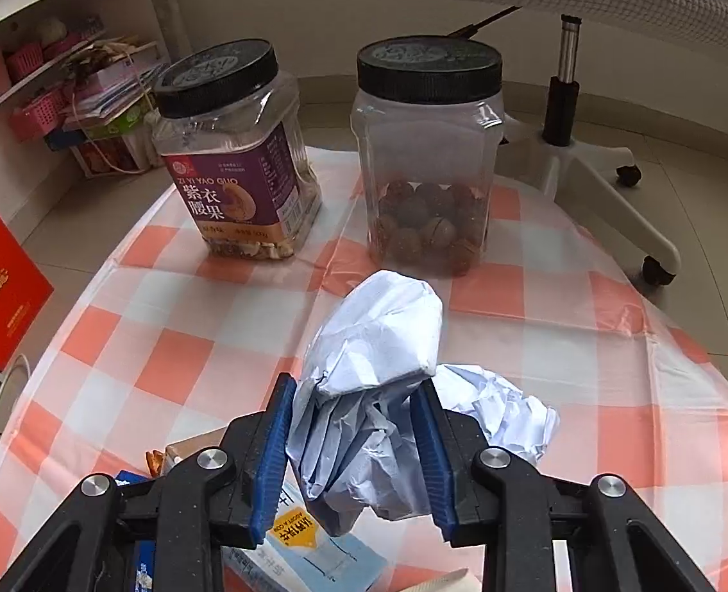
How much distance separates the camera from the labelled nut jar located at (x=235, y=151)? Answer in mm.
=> Estimated at 243 mm.
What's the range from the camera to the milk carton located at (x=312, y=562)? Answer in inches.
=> The camera is 5.9 in from the milk carton located at (x=312, y=562).
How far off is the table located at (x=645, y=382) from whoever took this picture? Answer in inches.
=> That's 8.6 in.
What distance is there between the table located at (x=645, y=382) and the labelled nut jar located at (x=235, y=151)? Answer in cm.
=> I'd say 32.4 cm.
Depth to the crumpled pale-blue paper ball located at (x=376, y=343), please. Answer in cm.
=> The camera is 10.0 cm from the crumpled pale-blue paper ball located at (x=376, y=343).
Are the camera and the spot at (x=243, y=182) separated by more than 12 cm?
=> yes
